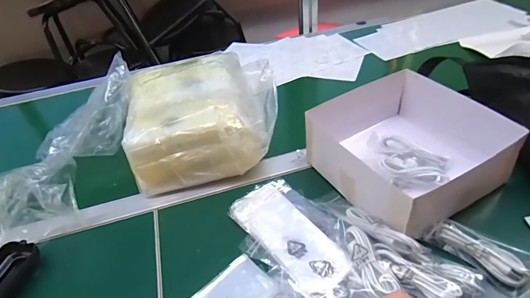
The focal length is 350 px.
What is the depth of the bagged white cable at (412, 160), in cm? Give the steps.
Edge pixels: (367, 143), (448, 180)
Real size ≈ 13.2 cm
Apparent size = √((448 - 367)² + (180 - 143)²) = 89 px
Distance = focal length · real size / apparent size = 350 · 13.2 / 89 = 51.9 cm
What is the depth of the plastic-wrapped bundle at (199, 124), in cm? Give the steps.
Edge pixels: (125, 123), (275, 123)
Real size ≈ 25.0 cm
Apparent size = 275 - 125 = 150 px
Distance = focal length · real size / apparent size = 350 · 25.0 / 150 = 58.3 cm
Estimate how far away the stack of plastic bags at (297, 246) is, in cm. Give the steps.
Edge pixels: (240, 198), (332, 296)
Real size ≈ 17.6 cm
Apparent size = √((332 - 240)² + (296 - 198)²) = 134 px
Distance = focal length · real size / apparent size = 350 · 17.6 / 134 = 46.0 cm
